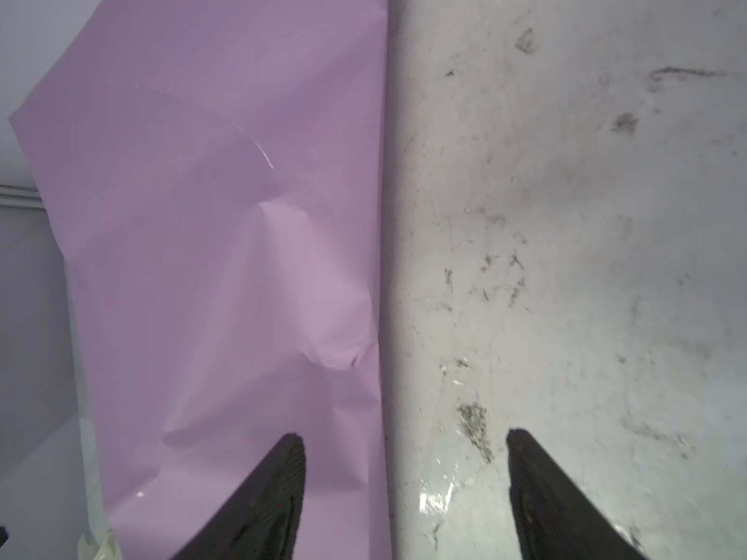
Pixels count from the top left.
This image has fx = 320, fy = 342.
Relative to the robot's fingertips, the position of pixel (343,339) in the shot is higher.
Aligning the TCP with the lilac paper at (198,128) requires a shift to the left.
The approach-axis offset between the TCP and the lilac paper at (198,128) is 0.15 m.
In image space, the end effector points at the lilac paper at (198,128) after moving up.
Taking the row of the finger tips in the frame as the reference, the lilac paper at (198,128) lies above it.
